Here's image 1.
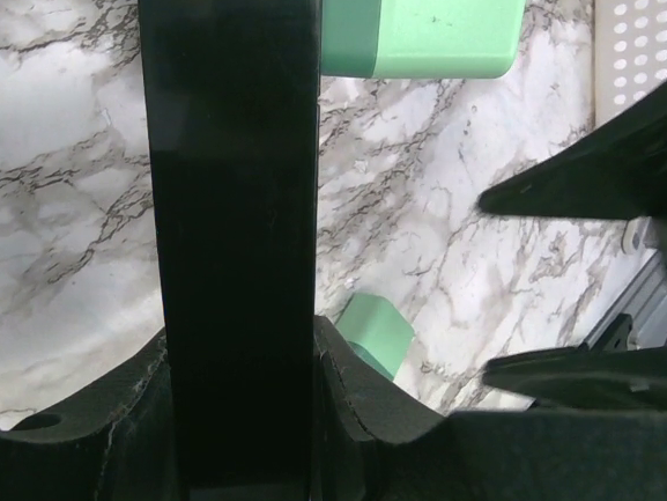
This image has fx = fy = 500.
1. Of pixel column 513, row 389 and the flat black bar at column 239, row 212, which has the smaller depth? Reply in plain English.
The flat black bar at column 239, row 212 is the nearer one.
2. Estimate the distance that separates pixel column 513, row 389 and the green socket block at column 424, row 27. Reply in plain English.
Close to 14.9 cm.
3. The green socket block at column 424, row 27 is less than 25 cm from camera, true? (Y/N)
Y.
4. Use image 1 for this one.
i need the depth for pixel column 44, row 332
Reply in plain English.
18.3 cm or so.
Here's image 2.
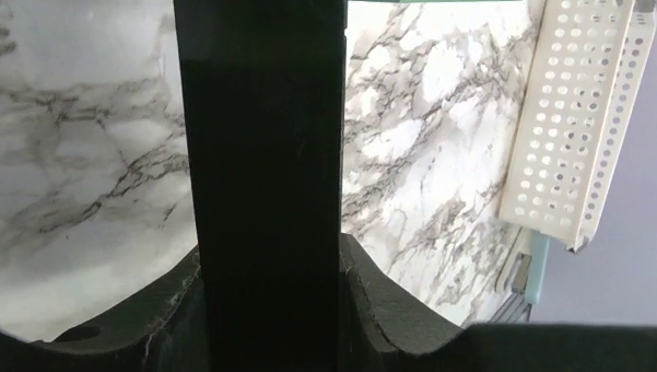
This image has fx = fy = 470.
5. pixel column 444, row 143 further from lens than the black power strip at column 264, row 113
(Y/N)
Y.
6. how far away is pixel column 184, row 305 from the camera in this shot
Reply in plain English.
Approximately 8.7 cm.
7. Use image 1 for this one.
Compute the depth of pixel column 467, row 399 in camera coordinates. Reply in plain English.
Depth: 39.9 cm.
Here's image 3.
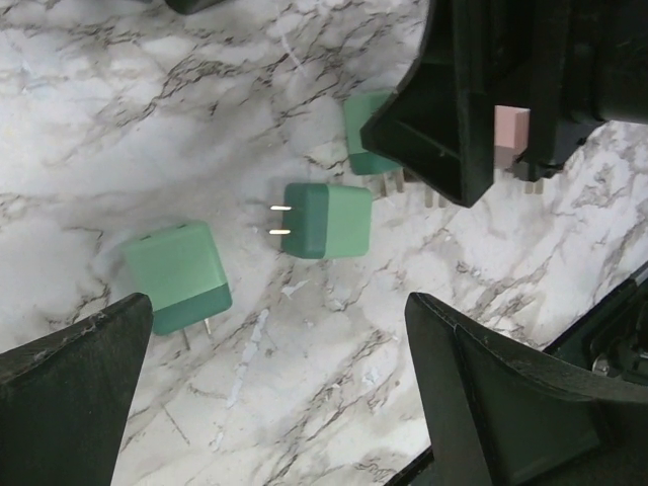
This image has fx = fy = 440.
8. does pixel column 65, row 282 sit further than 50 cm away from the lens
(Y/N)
N.
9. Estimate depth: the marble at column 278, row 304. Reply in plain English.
I'd estimate 26.0 cm.
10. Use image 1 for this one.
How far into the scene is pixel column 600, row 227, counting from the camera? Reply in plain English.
Roughly 53.8 cm.
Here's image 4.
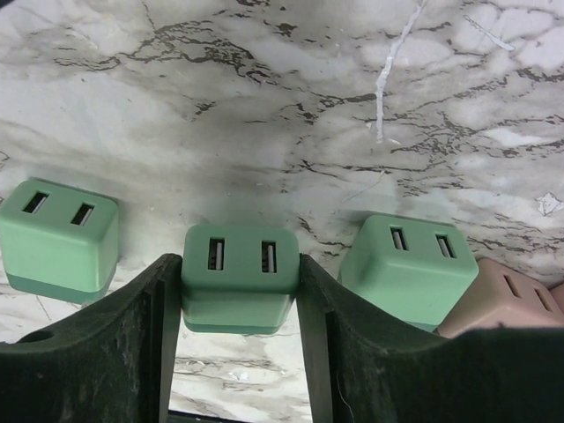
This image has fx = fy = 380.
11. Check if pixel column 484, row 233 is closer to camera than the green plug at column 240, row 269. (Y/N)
N.
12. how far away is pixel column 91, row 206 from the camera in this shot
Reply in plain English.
Around 14.7 cm.
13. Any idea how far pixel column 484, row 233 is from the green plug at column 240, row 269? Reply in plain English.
Just about 10.1 cm.
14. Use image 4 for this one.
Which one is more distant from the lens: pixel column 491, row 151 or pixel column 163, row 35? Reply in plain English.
Pixel column 491, row 151 is further away.
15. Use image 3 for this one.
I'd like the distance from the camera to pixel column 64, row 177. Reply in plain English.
Somewhere near 19.3 cm.
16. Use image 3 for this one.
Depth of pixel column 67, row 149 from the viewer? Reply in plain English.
Approximately 19.2 cm.
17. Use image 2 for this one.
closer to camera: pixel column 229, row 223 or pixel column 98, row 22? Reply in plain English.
Pixel column 229, row 223 is in front.
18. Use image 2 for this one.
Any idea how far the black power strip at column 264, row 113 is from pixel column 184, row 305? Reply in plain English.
Straight line: 3.9 cm.
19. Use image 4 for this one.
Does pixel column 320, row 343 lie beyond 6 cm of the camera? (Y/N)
Y.
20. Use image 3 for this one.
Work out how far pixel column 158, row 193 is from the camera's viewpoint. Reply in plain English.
Maybe 21.6 cm.
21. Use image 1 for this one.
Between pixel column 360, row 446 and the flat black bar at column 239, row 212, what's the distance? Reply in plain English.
Best guess: 4.8 cm.
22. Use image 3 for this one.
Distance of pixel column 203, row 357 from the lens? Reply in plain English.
Around 23.8 cm.
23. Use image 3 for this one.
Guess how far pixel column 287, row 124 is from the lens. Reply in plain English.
24.9 cm from the camera.
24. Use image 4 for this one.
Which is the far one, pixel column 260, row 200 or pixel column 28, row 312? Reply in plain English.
It would be pixel column 28, row 312.
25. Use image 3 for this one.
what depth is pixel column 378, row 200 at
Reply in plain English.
I'd say 29.0 cm.
